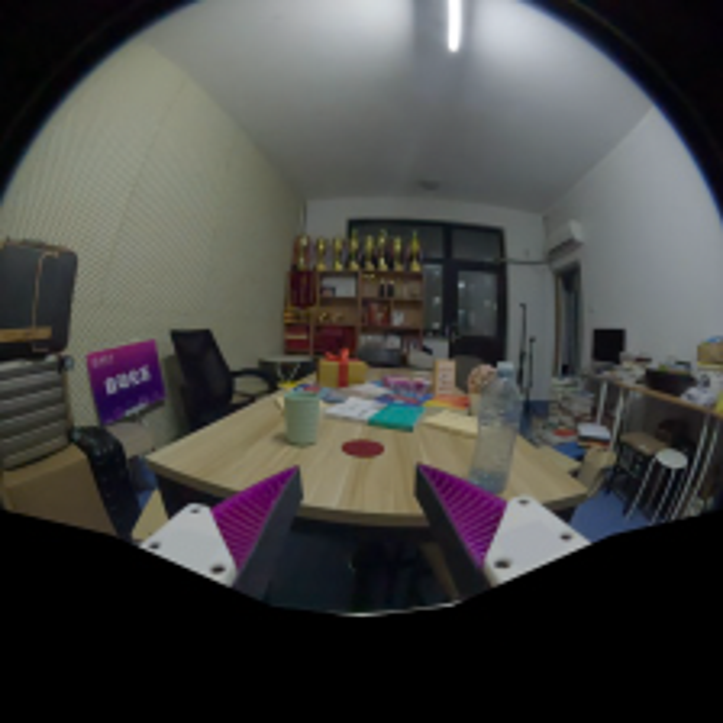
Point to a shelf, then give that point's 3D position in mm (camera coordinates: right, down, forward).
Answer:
(359,292), at (-45, -886, 3618)

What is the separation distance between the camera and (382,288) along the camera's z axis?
361.1 centimetres

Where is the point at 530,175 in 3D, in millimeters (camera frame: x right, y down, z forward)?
(2030, -2228, 2368)

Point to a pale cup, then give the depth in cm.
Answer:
[301, 414], 59.3 cm

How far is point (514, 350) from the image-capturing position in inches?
147.16

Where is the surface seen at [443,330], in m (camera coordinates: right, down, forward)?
(1.128, -0.408, 3.838)

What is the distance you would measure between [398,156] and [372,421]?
306.7 centimetres

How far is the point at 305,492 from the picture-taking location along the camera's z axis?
410 mm

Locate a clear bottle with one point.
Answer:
[498,411]

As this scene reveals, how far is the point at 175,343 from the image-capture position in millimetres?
1474

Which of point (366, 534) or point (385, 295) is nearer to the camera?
point (366, 534)

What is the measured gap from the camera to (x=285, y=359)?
3187 mm

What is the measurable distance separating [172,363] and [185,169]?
4.893 ft

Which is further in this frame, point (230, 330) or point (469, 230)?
point (469, 230)

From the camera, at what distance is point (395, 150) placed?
2.426 metres

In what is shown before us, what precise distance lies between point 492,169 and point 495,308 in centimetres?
198.0

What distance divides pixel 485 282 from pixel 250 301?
314.1 centimetres

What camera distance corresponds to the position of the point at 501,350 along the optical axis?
3772 mm

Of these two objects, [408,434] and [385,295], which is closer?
[408,434]

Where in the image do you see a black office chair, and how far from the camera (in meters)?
(214,372), 1.781 meters

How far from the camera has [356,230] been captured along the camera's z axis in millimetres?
3820

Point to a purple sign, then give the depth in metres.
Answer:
[127, 382], 1.227 metres

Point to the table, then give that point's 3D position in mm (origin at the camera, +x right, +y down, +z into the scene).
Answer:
(356, 479), at (-12, 212, 470)
